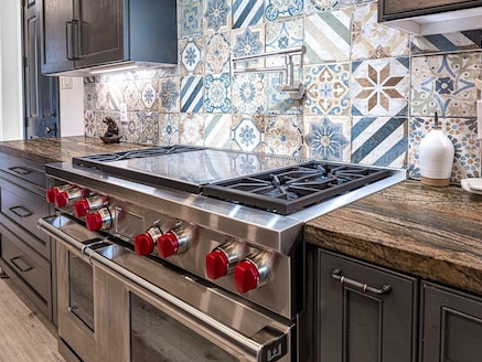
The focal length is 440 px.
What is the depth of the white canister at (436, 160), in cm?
124.4
